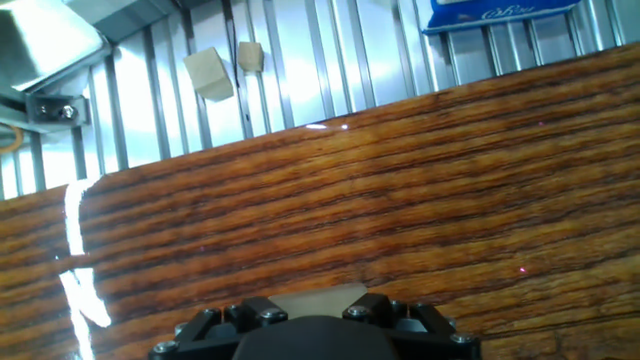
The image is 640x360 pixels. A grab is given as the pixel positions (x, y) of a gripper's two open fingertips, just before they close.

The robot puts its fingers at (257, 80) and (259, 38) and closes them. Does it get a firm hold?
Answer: Yes

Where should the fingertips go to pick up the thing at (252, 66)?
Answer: [[228, 36], [280, 77]]

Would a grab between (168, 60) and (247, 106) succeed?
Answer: Yes

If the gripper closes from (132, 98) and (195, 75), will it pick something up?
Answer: No

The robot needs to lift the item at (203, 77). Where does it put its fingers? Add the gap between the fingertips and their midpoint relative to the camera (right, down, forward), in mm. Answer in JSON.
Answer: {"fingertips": [[185, 88], [238, 67]], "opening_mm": 53, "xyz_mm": [-104, -91, 424]}

